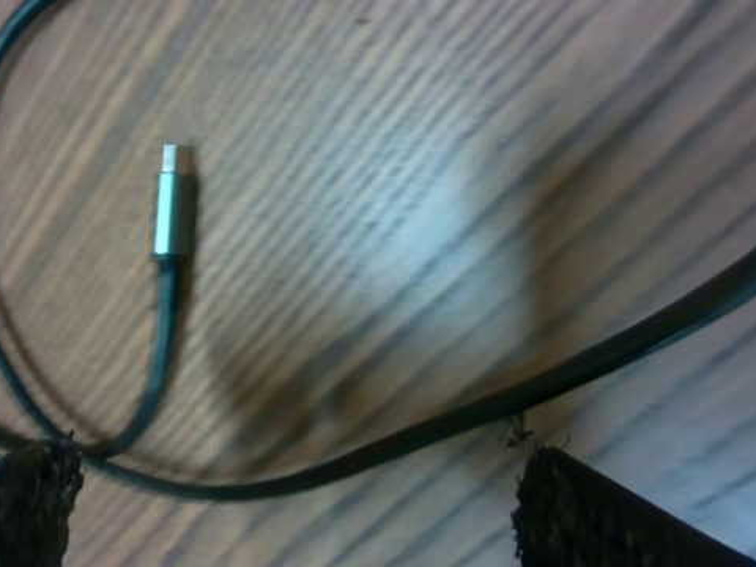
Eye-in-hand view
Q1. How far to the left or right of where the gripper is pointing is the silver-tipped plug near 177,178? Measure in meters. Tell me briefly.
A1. It comes to 0.033 m left.

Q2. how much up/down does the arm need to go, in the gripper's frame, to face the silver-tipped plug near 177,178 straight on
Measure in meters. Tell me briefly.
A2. 0.041 m up in the tool frame.

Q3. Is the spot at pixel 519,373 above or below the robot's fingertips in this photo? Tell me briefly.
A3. In the photo, the spot at pixel 519,373 is above the robot's fingertips.

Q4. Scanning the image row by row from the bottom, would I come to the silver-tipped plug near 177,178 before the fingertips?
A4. No.

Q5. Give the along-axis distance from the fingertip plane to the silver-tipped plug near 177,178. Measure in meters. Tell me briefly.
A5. 0.058 m from the fingertips.

